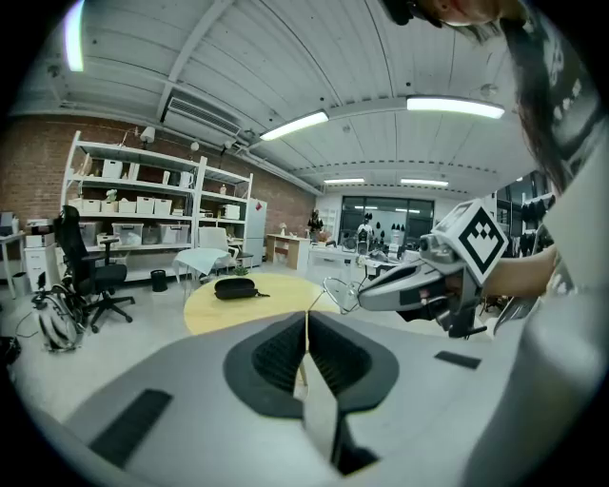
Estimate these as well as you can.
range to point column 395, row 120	1.600 meters
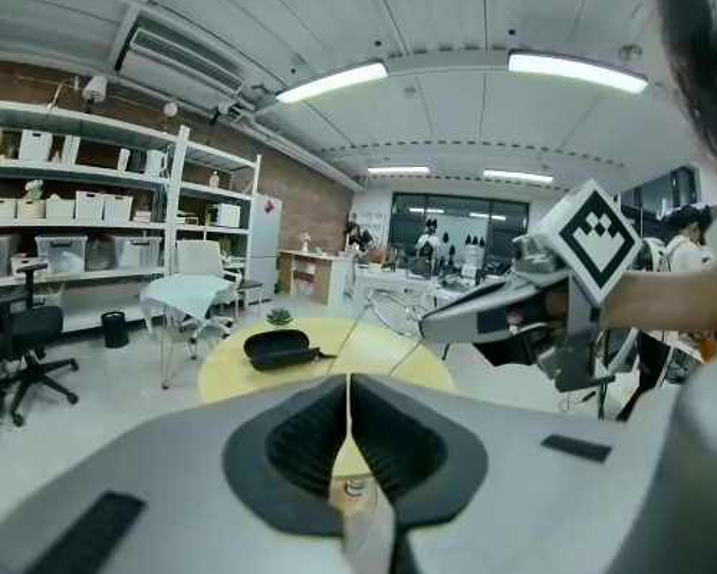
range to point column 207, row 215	2.044 meters
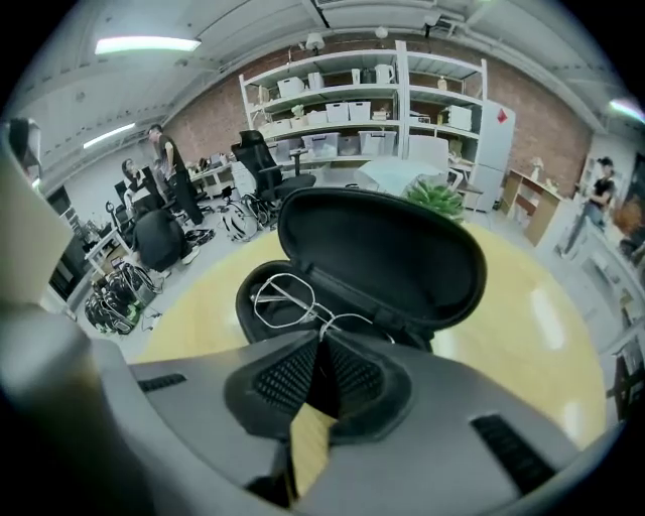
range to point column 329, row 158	1.717 meters
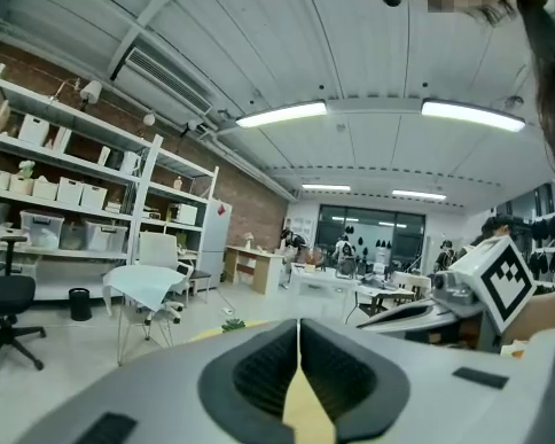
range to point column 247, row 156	4.044 meters
